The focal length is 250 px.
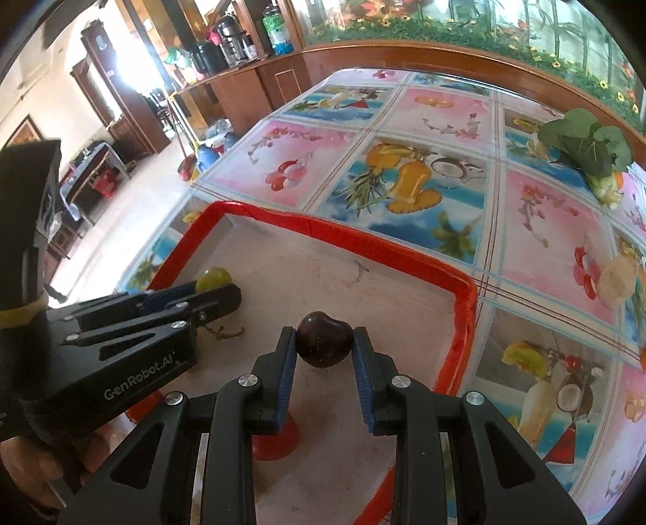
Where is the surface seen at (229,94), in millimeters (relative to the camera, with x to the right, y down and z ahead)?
(-528, -1012, 1106)

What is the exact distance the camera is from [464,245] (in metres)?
0.15

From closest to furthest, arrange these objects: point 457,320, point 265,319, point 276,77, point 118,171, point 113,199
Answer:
1. point 457,320
2. point 265,319
3. point 276,77
4. point 113,199
5. point 118,171

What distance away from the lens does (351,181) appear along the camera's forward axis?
0.663 ft

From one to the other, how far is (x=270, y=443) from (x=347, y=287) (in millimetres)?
98

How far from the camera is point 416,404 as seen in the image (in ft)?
0.21

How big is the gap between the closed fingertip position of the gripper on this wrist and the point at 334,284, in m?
0.04

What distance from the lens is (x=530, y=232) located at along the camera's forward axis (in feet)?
0.45

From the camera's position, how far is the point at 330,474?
0.10 m

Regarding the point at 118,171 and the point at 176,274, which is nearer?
the point at 176,274

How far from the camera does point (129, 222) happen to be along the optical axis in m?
1.84

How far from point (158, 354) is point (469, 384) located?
14.5 cm

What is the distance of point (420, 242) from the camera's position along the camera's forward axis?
0.16 meters

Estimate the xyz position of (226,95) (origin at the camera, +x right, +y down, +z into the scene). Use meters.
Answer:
(-0.557, -1.024, 1.125)

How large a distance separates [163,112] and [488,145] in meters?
3.99

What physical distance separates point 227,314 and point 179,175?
2365 millimetres

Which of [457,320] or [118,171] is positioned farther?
[118,171]

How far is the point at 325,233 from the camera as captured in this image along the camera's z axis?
148 mm

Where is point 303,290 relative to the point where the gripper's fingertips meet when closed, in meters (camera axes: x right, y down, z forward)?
(-0.012, -0.023, 0.027)

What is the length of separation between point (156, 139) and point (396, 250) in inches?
149.57

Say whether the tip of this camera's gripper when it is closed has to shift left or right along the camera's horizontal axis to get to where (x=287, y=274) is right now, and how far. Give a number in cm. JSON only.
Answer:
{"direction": "left", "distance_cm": 2.3}

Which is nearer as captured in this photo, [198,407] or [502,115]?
[198,407]

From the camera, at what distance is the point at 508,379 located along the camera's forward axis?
99 mm

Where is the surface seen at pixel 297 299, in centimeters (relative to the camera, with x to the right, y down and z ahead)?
(-1.5, 1.9, 15.4)

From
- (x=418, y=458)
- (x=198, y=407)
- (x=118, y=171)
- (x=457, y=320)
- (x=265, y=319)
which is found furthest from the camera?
(x=118, y=171)

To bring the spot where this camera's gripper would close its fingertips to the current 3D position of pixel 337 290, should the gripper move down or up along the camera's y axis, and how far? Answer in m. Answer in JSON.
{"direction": "up", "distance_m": 0.024}

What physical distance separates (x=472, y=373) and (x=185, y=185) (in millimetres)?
2234
